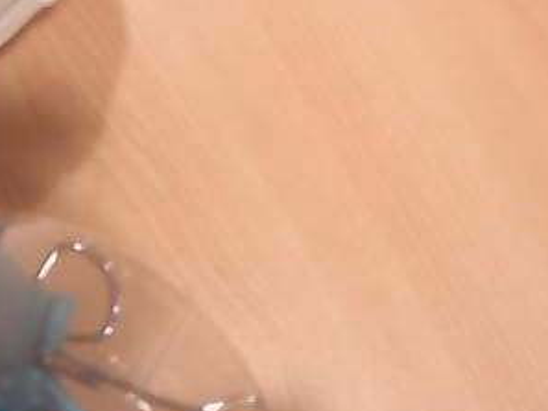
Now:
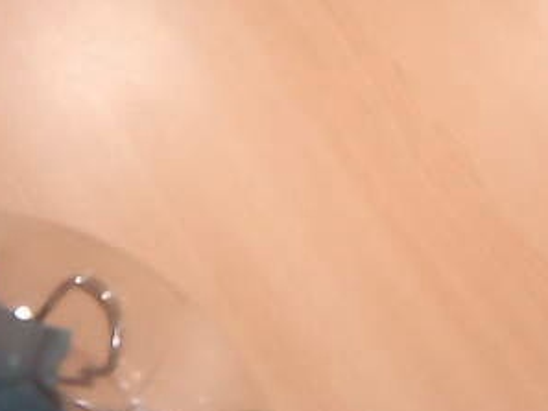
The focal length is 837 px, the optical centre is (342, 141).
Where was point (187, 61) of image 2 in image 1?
out of view
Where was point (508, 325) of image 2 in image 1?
out of view
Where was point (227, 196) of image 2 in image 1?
out of view
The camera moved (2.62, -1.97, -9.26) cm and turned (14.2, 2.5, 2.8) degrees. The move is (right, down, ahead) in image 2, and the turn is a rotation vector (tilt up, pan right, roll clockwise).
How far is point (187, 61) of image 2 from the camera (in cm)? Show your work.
Match in image 1: out of view, so can't triangulate
Depth by eye ≈ 45.5 cm
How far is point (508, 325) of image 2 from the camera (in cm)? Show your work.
Match in image 1: out of view, so can't triangulate
Depth by eye ≈ 42.2 cm
